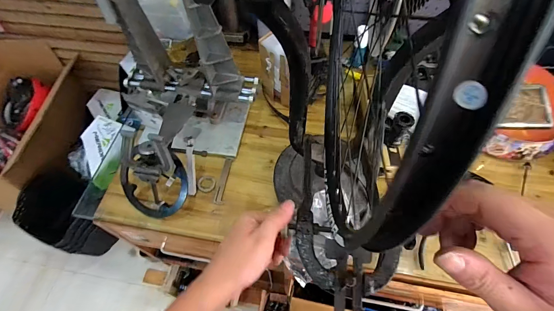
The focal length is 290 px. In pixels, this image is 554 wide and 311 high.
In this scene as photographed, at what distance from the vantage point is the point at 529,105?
30.64 inches

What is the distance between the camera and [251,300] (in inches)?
50.75

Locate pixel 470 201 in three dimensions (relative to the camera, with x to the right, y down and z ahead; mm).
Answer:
(120, 28, 183)

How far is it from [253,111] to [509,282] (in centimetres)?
78.4

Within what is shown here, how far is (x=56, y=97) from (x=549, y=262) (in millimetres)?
1787

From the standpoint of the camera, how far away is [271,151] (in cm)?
84.3

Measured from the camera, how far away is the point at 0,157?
129.9cm

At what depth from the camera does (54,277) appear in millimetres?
1467

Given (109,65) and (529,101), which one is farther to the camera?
(109,65)

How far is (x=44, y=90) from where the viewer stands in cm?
152.8

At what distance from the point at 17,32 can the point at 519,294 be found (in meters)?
2.185

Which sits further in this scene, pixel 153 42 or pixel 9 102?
pixel 9 102

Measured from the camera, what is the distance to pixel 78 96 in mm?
1595

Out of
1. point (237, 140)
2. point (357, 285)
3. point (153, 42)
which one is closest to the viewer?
point (357, 285)

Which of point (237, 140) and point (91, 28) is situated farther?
point (91, 28)

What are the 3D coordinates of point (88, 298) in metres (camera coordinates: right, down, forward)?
(-0.932, 0.709, 1.457)

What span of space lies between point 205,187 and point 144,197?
163 mm

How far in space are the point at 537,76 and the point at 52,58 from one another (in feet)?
7.042

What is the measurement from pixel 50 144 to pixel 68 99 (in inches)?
9.91

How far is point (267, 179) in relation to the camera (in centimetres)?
79.4

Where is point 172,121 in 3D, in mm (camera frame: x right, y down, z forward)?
(-268, -86, 755)

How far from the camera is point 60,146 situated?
59.77 inches

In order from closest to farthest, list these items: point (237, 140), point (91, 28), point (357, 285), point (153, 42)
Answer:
point (357, 285), point (153, 42), point (237, 140), point (91, 28)
